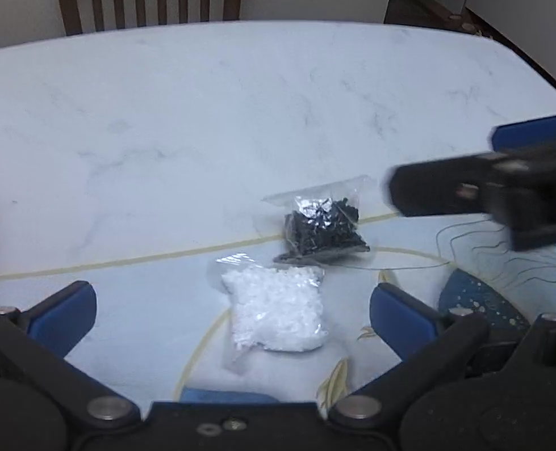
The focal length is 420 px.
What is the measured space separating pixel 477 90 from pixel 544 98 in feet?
0.396

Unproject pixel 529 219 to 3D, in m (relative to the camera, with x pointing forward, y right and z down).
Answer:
(0.100, 0.068, 0.000)

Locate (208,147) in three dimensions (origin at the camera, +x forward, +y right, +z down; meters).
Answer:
(0.314, -0.052, -0.059)

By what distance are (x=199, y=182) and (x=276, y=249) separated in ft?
0.244

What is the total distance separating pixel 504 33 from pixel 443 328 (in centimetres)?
252.0

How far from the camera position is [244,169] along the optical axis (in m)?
0.304

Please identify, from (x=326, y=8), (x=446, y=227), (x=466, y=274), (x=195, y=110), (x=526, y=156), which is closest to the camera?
(x=526, y=156)

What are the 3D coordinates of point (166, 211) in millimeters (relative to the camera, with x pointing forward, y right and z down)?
(271, -73, -8)

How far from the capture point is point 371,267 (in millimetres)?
266

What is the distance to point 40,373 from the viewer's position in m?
0.067

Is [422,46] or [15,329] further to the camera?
[422,46]

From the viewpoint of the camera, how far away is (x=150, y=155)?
0.301 m

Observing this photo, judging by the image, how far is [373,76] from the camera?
410 millimetres

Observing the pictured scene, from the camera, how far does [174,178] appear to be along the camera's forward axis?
290 millimetres

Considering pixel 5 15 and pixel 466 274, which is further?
pixel 5 15

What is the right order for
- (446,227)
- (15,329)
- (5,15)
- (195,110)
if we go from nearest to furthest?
(15,329) → (446,227) → (195,110) → (5,15)

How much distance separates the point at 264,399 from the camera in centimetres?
20.6

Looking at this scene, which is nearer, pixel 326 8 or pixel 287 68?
pixel 287 68

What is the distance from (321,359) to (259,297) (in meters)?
0.048

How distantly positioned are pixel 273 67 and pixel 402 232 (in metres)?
0.213

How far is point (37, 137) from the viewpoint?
298 millimetres

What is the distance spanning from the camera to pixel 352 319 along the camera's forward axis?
241 mm

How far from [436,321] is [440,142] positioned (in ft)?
0.948
